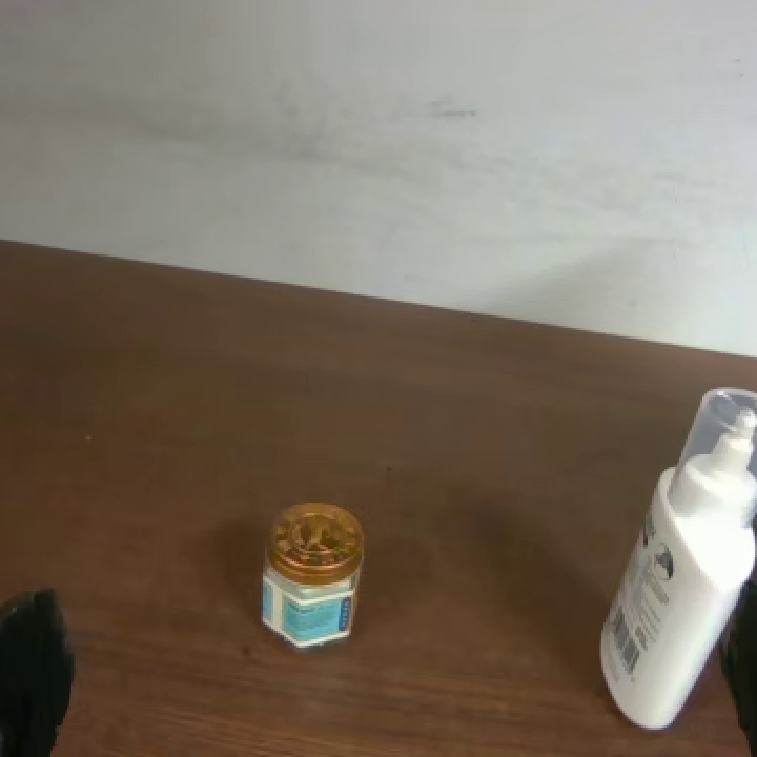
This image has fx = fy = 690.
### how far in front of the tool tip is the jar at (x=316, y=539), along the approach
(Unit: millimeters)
151 mm

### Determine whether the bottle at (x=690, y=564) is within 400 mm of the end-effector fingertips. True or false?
true

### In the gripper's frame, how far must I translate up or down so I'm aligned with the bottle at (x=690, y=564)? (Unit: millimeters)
86 mm down

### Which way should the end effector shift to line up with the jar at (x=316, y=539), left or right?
left

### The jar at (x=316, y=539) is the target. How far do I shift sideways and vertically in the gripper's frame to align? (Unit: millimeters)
36 mm left, 109 mm down

